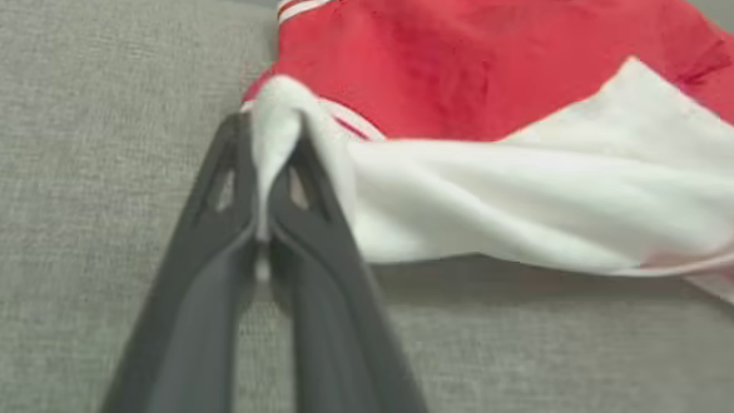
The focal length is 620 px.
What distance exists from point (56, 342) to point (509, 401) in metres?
0.10

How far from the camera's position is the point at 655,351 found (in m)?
0.19

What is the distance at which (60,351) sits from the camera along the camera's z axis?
125 millimetres

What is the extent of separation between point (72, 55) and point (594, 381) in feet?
0.56

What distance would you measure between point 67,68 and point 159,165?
4.7 centimetres

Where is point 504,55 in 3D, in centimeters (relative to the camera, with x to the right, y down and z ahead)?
(4.6, -5.1, 21.4)

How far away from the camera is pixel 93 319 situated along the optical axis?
131mm

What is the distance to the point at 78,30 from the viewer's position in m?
0.18

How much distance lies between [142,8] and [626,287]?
0.18 m

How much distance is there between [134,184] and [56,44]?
0.06m

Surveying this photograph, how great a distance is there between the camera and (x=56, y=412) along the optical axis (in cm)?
11.8

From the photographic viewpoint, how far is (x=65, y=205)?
0.467 ft

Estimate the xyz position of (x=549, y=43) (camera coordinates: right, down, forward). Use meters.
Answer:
(0.063, -0.058, 0.223)

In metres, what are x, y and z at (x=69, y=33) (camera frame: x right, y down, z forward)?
(-0.096, -0.055, 0.179)

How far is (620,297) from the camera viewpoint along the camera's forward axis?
7.85 inches

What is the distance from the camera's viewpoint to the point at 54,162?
5.82 inches

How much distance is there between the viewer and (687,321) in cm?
20.4
